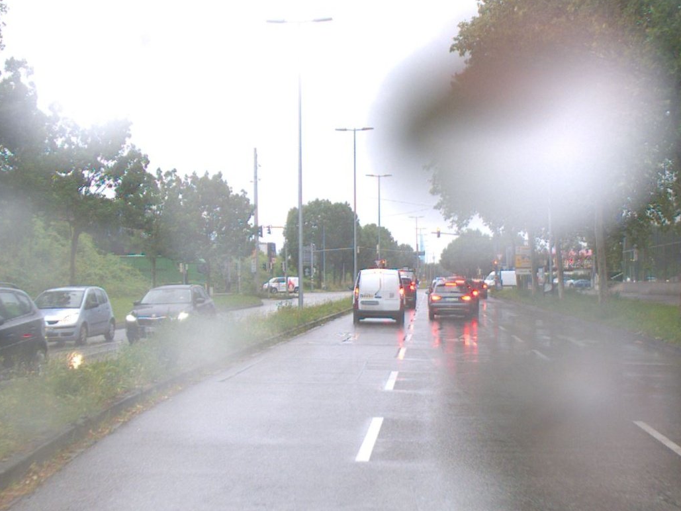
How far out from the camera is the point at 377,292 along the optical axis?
117ft

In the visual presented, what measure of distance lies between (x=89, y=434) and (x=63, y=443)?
90cm

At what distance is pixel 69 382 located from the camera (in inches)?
467

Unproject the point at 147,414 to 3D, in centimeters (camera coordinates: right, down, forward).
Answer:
(-221, 175, 1233)

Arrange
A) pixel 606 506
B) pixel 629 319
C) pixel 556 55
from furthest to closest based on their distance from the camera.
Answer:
1. pixel 629 319
2. pixel 556 55
3. pixel 606 506

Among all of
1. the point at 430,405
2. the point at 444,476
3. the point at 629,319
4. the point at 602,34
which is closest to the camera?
the point at 444,476

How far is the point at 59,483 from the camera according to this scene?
8.28m

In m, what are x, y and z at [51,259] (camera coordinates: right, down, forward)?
(-16.67, 0.20, 62.20)

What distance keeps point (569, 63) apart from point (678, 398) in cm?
1706

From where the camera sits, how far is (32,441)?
9.17 m

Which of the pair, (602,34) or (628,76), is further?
(628,76)

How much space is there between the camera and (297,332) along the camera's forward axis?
28732 mm

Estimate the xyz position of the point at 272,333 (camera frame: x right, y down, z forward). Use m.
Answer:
(-1.60, 1.79, 25.52)

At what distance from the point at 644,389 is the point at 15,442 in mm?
9346

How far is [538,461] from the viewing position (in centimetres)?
917

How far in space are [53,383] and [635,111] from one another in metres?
20.2

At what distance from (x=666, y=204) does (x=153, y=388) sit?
105 ft

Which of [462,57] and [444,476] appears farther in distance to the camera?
[462,57]

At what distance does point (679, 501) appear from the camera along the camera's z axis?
753 centimetres

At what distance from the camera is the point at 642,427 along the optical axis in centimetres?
1123

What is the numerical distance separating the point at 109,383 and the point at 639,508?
676 cm

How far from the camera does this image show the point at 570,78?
29.5 metres

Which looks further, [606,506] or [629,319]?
[629,319]
